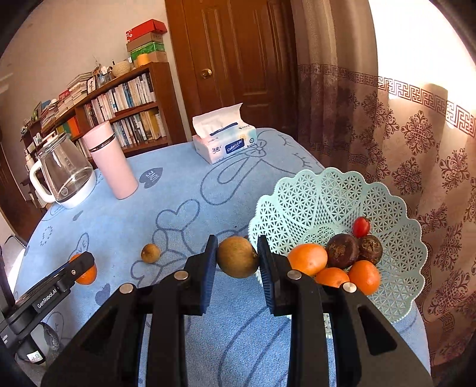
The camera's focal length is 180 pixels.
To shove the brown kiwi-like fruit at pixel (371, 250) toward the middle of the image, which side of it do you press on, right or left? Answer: right
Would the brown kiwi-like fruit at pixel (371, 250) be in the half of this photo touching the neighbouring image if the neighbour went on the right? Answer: yes
